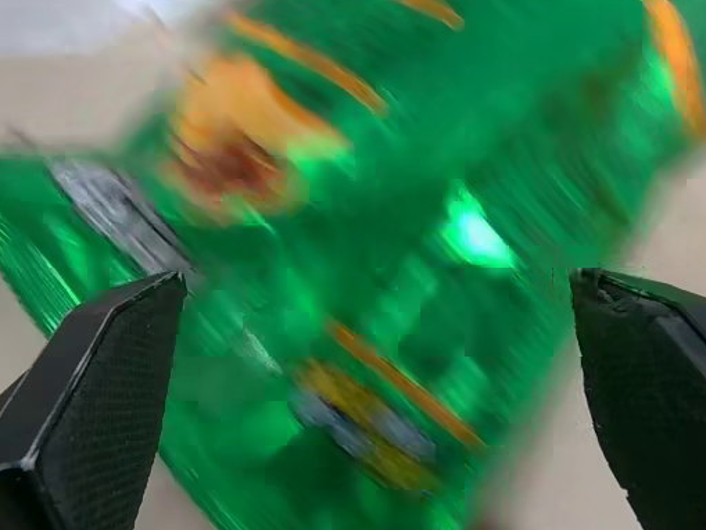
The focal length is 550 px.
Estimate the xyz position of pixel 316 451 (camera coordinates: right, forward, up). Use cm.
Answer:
(-0.8, 12.2, -4.1)

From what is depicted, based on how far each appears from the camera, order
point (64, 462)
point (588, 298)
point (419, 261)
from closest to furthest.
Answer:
point (64, 462) → point (588, 298) → point (419, 261)

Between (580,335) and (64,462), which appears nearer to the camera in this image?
(64,462)

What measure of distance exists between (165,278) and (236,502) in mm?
52

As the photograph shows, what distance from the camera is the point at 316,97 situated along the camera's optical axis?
126 millimetres

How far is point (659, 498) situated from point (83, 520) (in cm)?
7.2

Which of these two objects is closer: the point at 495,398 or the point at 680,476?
the point at 680,476

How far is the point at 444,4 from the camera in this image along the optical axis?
0.13 metres

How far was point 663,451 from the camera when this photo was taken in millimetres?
74

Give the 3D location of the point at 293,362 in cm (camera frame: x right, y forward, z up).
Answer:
(-1.4, 12.6, -2.2)

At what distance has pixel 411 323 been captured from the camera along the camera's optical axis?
13.1cm

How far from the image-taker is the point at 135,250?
4.57 inches

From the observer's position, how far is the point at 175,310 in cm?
9.7

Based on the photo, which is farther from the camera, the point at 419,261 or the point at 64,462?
the point at 419,261

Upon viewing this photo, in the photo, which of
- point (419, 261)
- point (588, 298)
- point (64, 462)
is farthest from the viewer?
point (419, 261)

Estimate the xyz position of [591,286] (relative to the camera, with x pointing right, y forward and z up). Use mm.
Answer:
(41, 96, -4)

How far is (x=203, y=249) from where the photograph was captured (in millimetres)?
120

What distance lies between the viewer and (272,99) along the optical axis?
0.416 feet

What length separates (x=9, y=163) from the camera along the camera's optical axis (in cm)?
11.3

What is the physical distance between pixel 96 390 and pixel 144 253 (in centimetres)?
5.6

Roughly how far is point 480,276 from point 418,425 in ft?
0.12

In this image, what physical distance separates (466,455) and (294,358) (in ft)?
0.14
